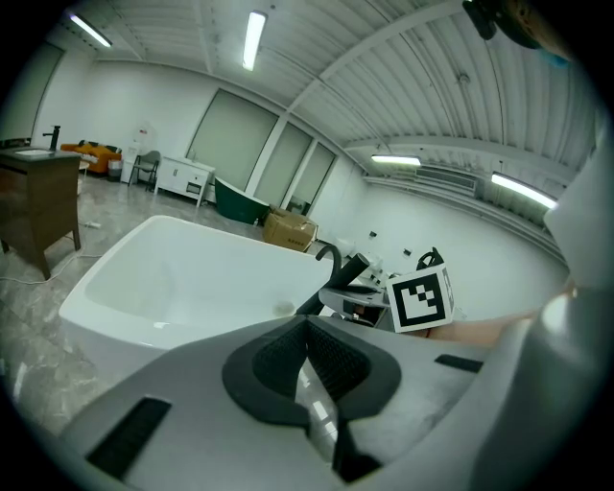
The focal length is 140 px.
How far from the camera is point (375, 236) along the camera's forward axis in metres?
3.944

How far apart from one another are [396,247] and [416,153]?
2248 millimetres

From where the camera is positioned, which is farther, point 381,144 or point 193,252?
point 381,144

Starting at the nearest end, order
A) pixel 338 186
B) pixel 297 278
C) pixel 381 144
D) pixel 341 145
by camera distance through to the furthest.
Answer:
pixel 297 278, pixel 381 144, pixel 341 145, pixel 338 186

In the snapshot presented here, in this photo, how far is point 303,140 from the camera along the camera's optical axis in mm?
3303

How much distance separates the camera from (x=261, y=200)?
330.2 cm

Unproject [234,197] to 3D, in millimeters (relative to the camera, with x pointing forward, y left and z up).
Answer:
(2604, 1419, 961)

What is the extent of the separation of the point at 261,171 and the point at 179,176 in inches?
70.68

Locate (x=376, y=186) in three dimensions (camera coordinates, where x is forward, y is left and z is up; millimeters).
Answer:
(4214, -2244, 1911)

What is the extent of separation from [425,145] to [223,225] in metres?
3.782

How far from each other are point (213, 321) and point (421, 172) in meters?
4.070

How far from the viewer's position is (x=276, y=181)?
3539 mm

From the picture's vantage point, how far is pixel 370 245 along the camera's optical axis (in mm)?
4009

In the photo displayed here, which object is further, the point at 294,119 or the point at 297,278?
the point at 294,119

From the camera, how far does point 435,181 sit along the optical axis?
2357 mm

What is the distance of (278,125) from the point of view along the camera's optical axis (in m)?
2.843

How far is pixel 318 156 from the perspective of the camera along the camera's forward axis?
143.79 inches

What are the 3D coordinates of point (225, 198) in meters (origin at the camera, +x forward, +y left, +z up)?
(2.592, 1.603, 0.932)

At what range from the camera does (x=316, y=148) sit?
351.6 cm

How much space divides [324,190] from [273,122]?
2.255 meters

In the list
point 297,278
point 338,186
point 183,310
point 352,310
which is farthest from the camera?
point 338,186

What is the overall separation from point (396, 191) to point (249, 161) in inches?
157.80

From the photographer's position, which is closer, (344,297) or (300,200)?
(344,297)
